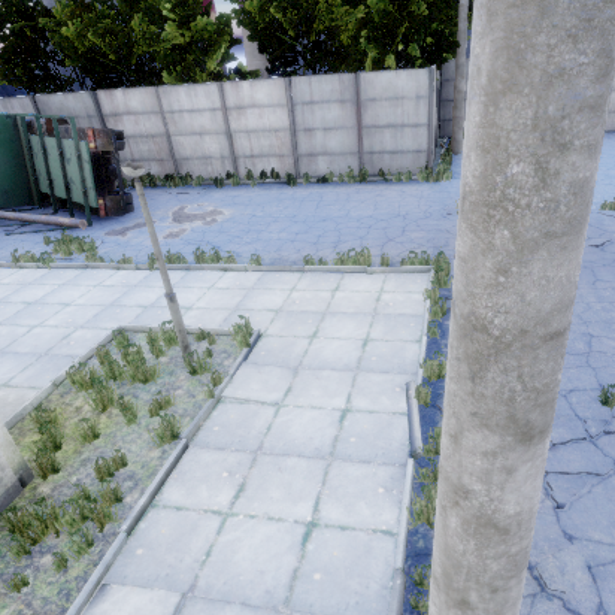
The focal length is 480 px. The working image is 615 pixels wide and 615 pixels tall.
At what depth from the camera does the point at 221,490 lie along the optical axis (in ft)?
19.1

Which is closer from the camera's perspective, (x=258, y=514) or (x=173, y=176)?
(x=258, y=514)

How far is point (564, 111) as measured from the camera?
126 cm

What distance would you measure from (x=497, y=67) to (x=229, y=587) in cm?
500

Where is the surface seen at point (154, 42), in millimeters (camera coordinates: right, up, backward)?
(-6426, 11271, -22206)

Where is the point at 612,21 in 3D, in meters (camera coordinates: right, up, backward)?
(0.77, 0.71, -1.19)

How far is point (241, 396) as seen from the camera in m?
7.42

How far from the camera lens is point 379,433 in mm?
6369

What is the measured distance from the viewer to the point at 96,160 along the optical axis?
16.7 m

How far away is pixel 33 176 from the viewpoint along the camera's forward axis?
64.5 ft

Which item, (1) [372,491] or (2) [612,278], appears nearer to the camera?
(1) [372,491]

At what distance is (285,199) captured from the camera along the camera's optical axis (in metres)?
18.0

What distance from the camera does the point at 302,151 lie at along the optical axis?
20442mm

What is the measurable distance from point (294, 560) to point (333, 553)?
411mm

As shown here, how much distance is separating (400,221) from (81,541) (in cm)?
1179

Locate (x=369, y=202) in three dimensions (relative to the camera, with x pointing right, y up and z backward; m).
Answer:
(2.20, 3.56, -16.63)

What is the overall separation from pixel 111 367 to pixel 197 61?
1832cm

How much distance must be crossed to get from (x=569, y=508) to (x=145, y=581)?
15.1 feet

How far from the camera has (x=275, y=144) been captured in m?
20.5

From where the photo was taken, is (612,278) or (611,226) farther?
(611,226)

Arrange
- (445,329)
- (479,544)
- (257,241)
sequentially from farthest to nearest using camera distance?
(257,241)
(445,329)
(479,544)

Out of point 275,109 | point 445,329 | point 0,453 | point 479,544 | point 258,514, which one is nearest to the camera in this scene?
point 479,544

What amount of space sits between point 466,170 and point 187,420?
21.1ft
